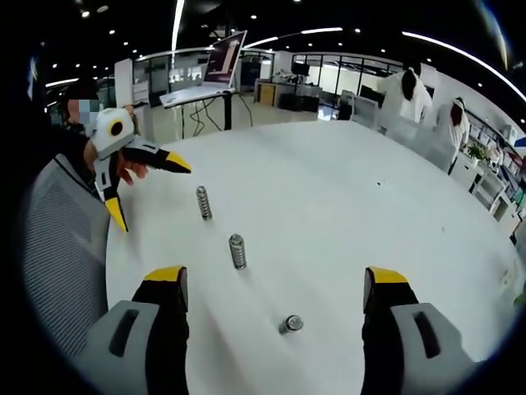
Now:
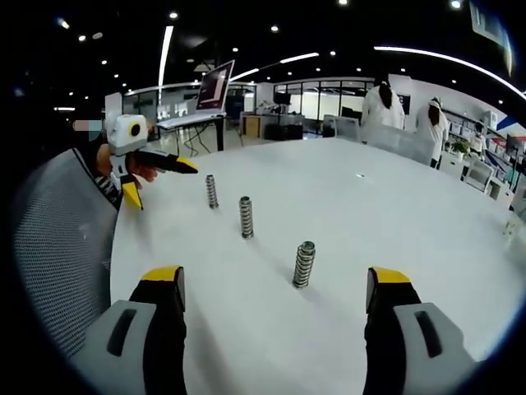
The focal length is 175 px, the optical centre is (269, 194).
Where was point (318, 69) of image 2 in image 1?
[340, 44]
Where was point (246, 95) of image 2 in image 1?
[263, 62]
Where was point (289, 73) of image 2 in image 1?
[310, 44]
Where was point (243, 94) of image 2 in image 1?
[260, 61]
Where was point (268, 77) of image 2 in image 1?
[287, 46]
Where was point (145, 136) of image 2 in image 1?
[129, 131]
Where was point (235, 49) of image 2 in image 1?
[253, 17]
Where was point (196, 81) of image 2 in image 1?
[210, 46]
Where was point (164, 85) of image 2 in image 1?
[177, 49]
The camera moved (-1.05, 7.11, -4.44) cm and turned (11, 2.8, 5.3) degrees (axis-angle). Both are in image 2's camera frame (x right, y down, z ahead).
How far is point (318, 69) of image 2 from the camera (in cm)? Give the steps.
Match in image 1: (340, 44)
Lens distortion: too large to triangulate
Estimated depth ≈ 444.5 cm
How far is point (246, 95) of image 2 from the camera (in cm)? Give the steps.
Match in image 1: (263, 62)
Lens distortion: too large to triangulate
Estimated depth ≈ 520.8 cm
